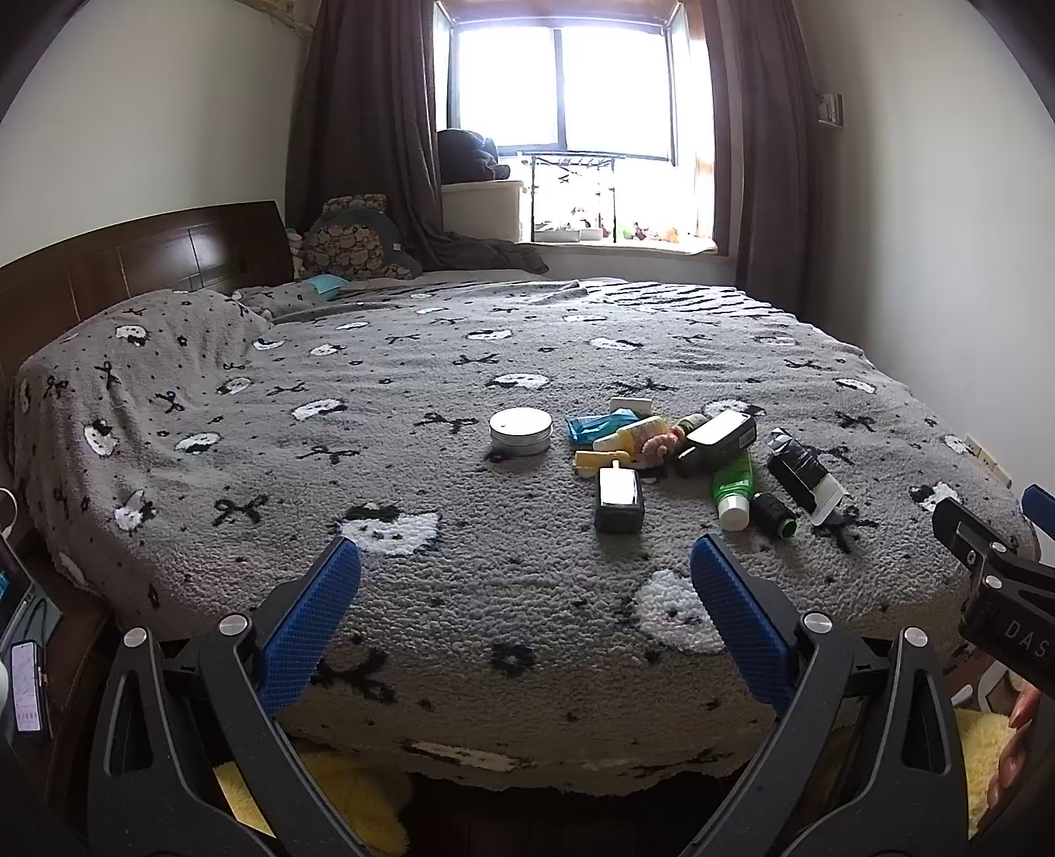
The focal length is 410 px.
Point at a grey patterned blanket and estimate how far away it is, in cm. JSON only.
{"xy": [409, 461], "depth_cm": 42.6}
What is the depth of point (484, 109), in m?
1.99
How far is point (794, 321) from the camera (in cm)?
92.7
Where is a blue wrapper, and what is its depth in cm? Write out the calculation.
Location: (597, 425)
Opposite edges: (568, 433), (633, 422)
Size in the image = √((633 - 568)² + (433 - 422)²) = 66 px
Physical size ≈ 7.5 cm
Distance from the camera = focal length × physical size / size in the image = 410 × 7.5 / 66 = 46.6 cm
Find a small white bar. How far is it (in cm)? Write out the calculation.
Location: (631, 404)
Opposite edges: (608, 404), (652, 409)
Size in the image = √((652 - 608)² + (409 - 404)²) = 44 px
Physical size ≈ 5.7 cm
Distance from the camera = focal length × physical size / size in the image = 410 × 5.7 / 44 = 53.1 cm
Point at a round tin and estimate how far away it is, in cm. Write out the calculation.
Location: (520, 431)
Opposite edges: (489, 432), (552, 432)
Size in the image = 552 - 489 = 63 px
Physical size ≈ 6.7 cm
Distance from the camera = focal length × physical size / size in the image = 410 × 6.7 / 63 = 43.6 cm
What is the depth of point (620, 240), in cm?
192.4
